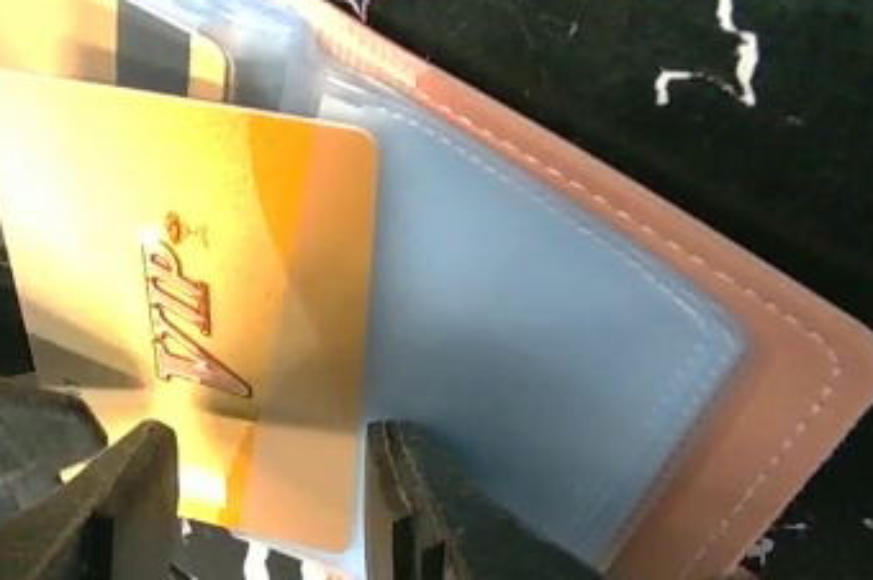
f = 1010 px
Prompt: How far are the fingers' ends from the yellow-orange credit card @ x=188, y=237? A rough figure will do.
Response: 3 cm.

Prompt: Could you work out how far sideways the hand must move to line up with the card holder @ x=650, y=427? A rough figure will do.
Response: Right: 5 cm.

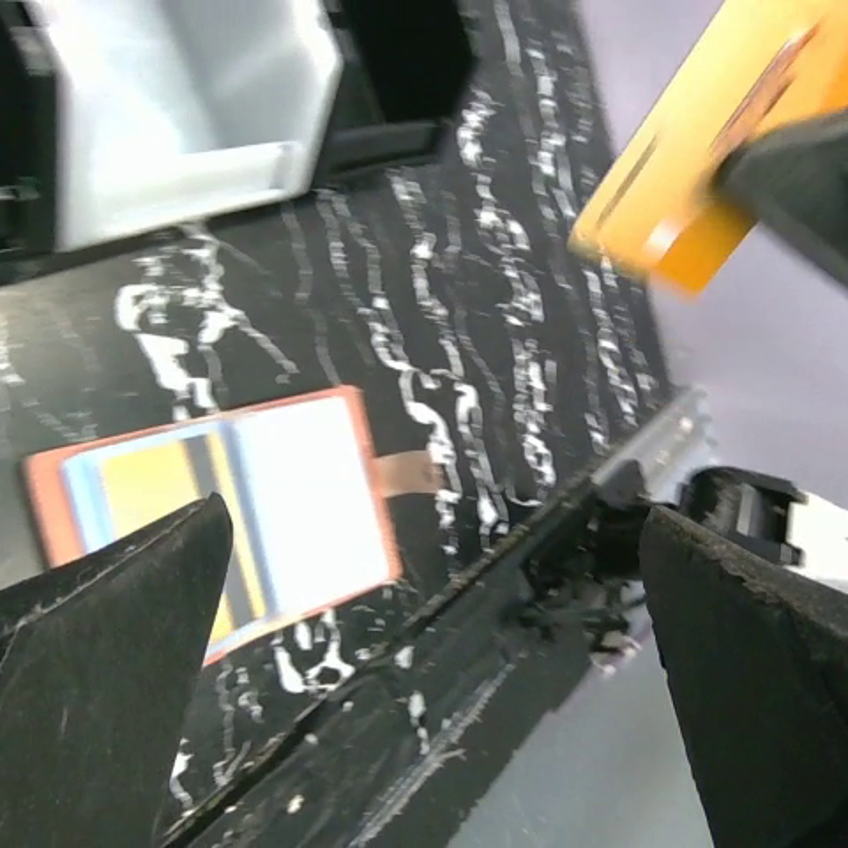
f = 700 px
Prompt: How far are the fingers' ends from the yellow-orange card? A rough figure will do.
Response: 13 cm.

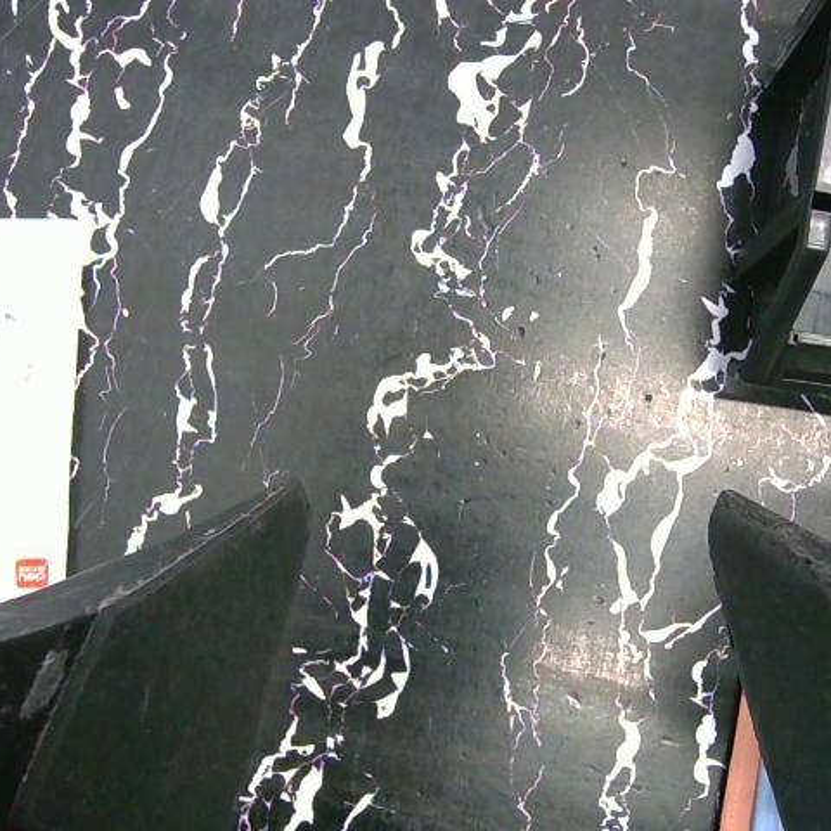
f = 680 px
Prompt: How far are the fingers' ends from the white paper @ x=28, y=260? A rough figure will do.
Response: 28 cm.

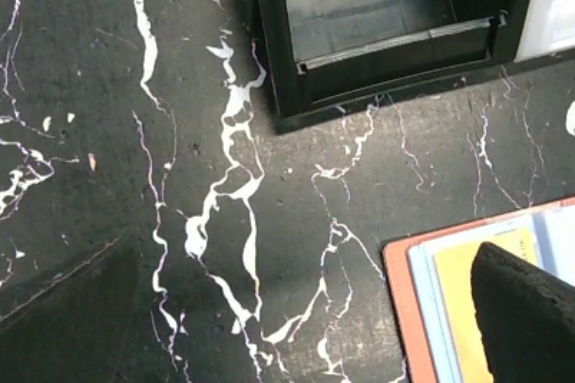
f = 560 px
Prompt: How far are the fingers' ends from the yellow-orange card @ x=455, y=260? A rough figure will do.
Response: 16 cm.

